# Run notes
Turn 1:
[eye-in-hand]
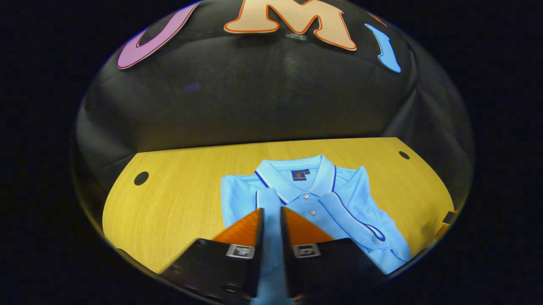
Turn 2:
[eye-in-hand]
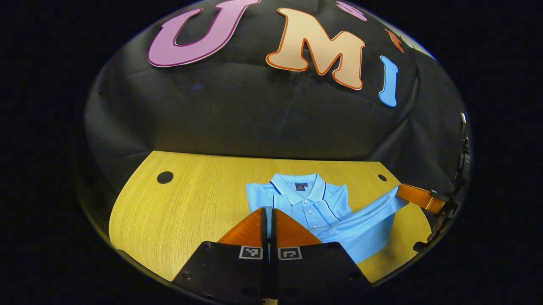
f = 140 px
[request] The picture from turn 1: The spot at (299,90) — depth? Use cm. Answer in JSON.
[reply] {"estimate_cm": 26.2}
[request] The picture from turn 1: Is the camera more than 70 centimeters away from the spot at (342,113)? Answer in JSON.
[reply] {"estimate": false}
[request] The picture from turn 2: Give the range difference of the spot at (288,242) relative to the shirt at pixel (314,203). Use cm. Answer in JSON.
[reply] {"estimate_cm": -21.5}
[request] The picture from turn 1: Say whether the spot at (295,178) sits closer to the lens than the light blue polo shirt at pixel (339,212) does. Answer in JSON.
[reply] {"estimate": false}
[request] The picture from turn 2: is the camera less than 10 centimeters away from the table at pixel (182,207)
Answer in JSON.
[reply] {"estimate": false}
